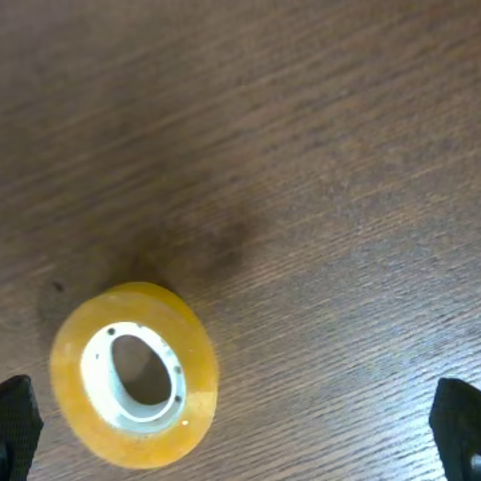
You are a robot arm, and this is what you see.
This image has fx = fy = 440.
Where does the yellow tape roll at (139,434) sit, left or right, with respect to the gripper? Left.
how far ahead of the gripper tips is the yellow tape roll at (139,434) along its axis Approximately 29 mm.
